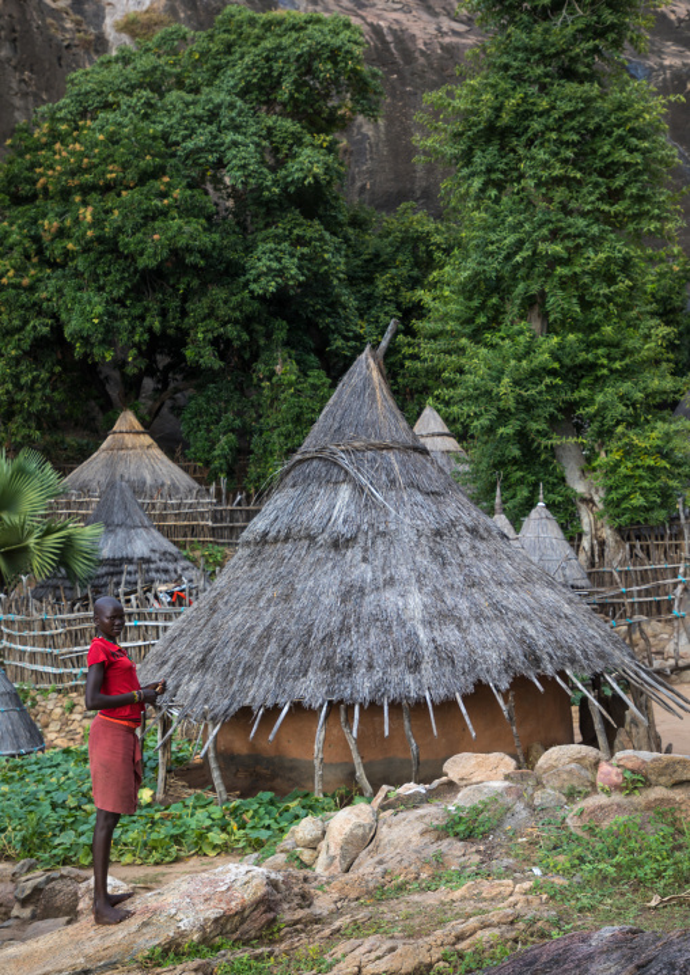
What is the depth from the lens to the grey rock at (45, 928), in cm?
502.3
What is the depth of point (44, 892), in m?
5.383
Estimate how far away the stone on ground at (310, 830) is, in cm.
580.9
